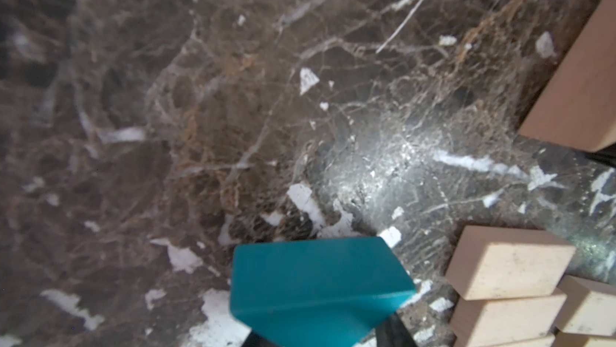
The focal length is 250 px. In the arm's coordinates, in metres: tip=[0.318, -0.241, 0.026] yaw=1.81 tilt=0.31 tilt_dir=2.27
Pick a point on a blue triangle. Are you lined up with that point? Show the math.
Blue triangle: at (317, 288)
Where the gripper would land: (330, 313)
Offset right in the picture ≈ -0.007 m
Offset up in the picture ≈ 0.025 m
Picture right, in the arm's axes = (cos(yaw), sin(yaw)) = (cos(1.81), sin(1.81)) = (-0.237, 0.972)
Picture up, in the arm's axes = (-sin(yaw), cos(yaw)) = (-0.972, -0.237)
Move = offset right × picture right + offset up × picture up = -0.007 × (-0.237, 0.972) + 0.025 × (-0.972, -0.237) = (-0.023, -0.013) m
New position = tip + move = (0.318, -0.241) + (-0.023, -0.013) = (0.295, -0.254) m
Distance to move = √((-0.023)² + (-0.013)²) = 0.026 m
Lined up (within 0.02 m)? 0.026 ≥ 0.02, so no
